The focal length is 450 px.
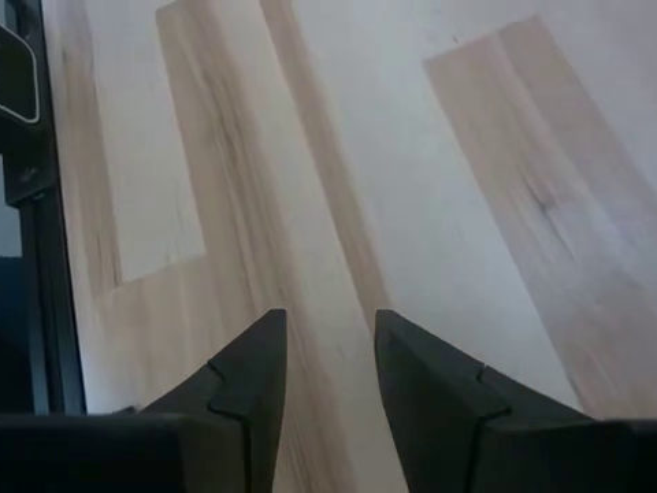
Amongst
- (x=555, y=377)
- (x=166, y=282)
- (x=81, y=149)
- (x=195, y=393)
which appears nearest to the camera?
(x=195, y=393)

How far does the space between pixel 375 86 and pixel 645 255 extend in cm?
9.2

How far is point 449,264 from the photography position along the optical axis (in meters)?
0.13

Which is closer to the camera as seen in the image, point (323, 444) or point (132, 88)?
point (323, 444)

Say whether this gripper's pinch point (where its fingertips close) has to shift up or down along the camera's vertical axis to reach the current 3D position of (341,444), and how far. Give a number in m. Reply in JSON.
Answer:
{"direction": "down", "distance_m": 0.037}

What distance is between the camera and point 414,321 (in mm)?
129

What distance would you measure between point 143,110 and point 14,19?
0.10 meters

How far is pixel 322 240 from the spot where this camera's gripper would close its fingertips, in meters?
0.04

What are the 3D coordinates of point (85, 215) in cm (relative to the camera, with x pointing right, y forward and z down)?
(-9.5, 16.4, -1.2)

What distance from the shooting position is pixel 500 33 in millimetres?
147

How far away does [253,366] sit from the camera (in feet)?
0.24

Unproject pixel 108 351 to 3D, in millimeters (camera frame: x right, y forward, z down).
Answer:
(-76, 147, 36)

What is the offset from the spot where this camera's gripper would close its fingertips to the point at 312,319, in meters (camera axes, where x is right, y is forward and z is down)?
(-0.006, 0.026, 0.004)

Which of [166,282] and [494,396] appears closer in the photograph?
[494,396]

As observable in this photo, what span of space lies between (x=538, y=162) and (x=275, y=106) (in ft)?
0.29

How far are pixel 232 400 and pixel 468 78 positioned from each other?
127 millimetres

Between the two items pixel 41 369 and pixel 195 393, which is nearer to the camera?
pixel 195 393

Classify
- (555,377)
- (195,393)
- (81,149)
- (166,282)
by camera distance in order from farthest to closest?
(81,149) → (166,282) → (555,377) → (195,393)

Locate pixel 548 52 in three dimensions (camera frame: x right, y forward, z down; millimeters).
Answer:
(67, 142, -60)

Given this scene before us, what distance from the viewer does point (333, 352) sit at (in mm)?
131

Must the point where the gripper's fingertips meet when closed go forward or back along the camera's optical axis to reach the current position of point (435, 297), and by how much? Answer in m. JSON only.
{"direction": "forward", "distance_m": 0.020}

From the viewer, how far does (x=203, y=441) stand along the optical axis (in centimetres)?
3.9

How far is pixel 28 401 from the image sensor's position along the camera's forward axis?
0.488 ft

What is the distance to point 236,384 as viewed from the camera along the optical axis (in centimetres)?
6.6

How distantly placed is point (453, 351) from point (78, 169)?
0.525 ft

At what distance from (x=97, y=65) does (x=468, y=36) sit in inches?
5.92

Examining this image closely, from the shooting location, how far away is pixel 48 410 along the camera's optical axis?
0.15 metres
